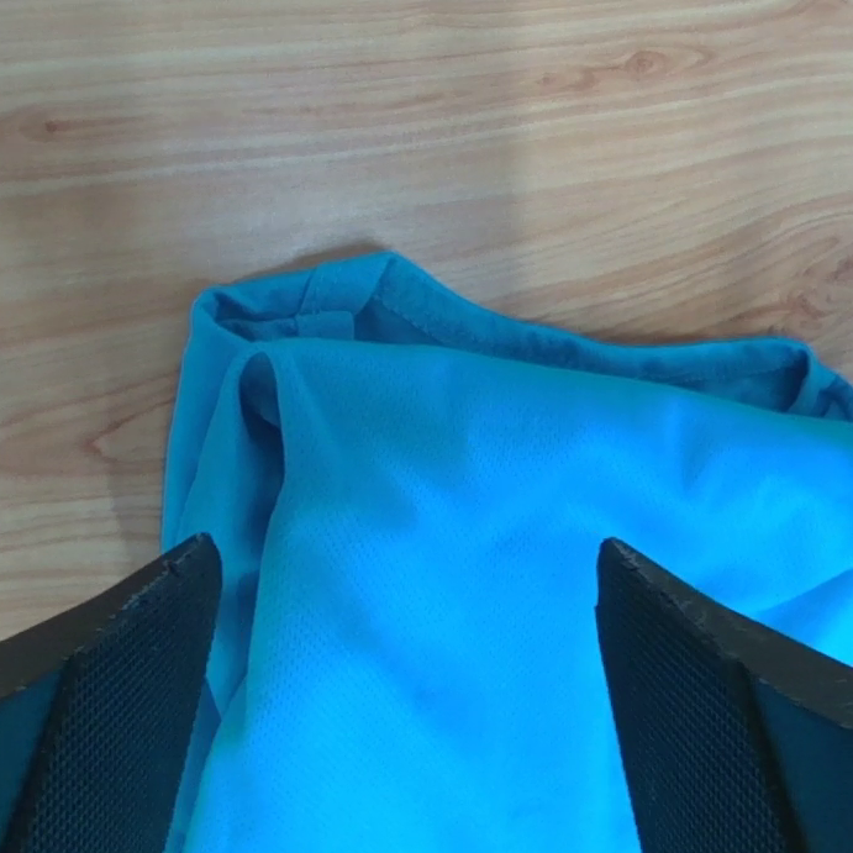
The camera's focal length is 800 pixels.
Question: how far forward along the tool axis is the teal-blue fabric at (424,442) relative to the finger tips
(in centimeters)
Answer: About 2.8 centimetres.

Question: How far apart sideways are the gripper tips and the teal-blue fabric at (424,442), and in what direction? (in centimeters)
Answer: Right: 0.4 centimetres.

